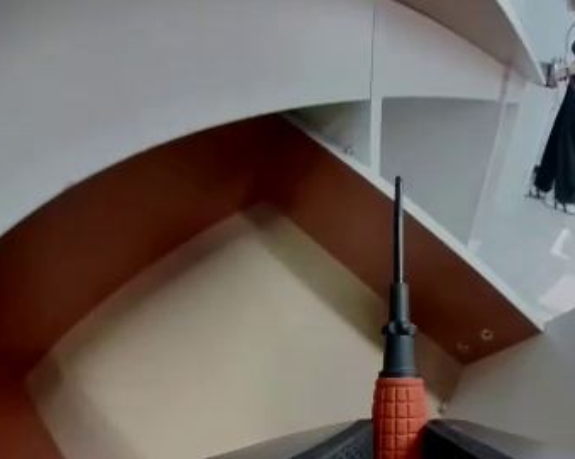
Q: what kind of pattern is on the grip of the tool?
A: a raised grid of squares
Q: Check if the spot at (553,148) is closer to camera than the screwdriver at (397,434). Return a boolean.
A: false
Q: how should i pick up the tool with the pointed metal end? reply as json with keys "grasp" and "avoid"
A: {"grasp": "hold it firmly by the handle", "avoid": "gripping or pressing on the tip"}
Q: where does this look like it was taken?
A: it's looking into an open drawer or cabinet compartment with brown inner sides and a pale base, in a bright room.
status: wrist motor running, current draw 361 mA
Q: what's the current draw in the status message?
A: 361 mA
